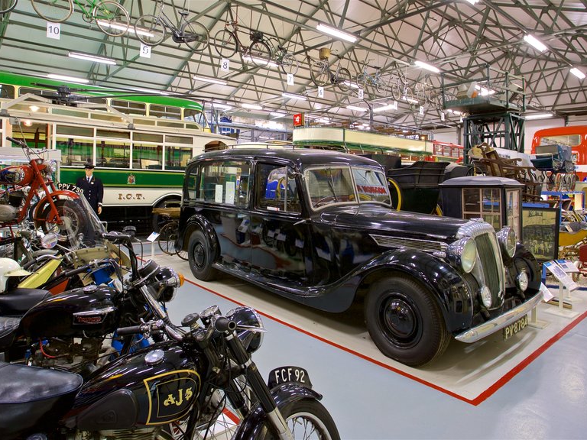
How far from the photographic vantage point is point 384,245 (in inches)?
125

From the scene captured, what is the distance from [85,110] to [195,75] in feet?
24.1

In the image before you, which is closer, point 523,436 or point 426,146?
point 523,436

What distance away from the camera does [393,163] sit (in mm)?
7635

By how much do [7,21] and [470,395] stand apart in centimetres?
1295

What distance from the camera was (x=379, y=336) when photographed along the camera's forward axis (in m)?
2.98

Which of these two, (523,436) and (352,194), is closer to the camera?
(523,436)

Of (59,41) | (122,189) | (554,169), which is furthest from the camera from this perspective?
(59,41)

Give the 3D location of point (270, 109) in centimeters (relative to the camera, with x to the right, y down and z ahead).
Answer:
(-120, -550, 1901)

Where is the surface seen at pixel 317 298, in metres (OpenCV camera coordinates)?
(0.20, 0.68, 3.36)

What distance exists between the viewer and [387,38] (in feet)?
49.2

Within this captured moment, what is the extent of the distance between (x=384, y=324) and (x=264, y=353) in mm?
941

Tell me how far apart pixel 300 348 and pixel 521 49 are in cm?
1747

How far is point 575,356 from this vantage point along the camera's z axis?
10.3 feet

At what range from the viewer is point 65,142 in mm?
6893

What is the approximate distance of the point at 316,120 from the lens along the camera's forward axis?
22623mm

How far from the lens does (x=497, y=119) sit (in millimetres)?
7976

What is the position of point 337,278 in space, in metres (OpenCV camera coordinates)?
(0.38, 0.52, 3.42)

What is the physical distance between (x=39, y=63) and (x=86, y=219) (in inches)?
497

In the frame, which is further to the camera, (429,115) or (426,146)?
(429,115)

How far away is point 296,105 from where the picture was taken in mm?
20624

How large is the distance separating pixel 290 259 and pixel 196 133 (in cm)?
574

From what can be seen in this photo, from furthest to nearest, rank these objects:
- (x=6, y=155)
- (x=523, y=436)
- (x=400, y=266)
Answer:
(x=6, y=155), (x=400, y=266), (x=523, y=436)
